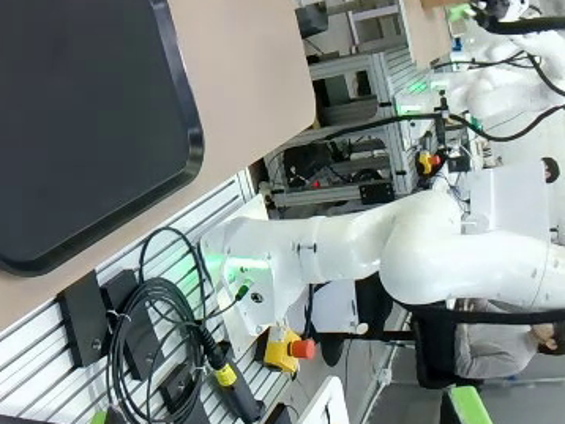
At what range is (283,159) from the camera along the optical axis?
9.648 ft

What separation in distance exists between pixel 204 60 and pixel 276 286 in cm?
41.9

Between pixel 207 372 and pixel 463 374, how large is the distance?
246.5cm

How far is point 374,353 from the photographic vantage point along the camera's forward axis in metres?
4.09

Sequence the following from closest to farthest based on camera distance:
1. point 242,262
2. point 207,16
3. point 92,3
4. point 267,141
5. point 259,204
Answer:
1. point 92,3
2. point 207,16
3. point 267,141
4. point 242,262
5. point 259,204

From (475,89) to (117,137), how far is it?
1.91 m

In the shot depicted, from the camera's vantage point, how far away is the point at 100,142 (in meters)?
0.55

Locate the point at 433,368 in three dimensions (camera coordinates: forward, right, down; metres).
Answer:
(3.079, 0.859, 0.871)

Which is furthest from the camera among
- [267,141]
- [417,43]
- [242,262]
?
[417,43]

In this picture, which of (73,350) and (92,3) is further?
(73,350)

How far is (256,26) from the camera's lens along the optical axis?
874mm

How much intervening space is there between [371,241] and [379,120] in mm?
1484

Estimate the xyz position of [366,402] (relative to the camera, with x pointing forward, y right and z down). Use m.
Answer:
(3.921, 0.617, 1.359)

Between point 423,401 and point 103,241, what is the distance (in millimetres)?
3848

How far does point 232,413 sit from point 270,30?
659 millimetres

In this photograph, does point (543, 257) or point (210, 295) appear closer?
point (543, 257)

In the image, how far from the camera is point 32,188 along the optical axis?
467 millimetres

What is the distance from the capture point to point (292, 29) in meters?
1.00

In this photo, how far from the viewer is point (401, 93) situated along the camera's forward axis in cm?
243.3

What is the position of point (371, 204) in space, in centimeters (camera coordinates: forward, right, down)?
(259.4, 40.7, -3.8)

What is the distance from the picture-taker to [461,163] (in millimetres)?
2713

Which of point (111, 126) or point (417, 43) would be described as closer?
point (111, 126)

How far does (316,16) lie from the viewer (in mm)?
2620
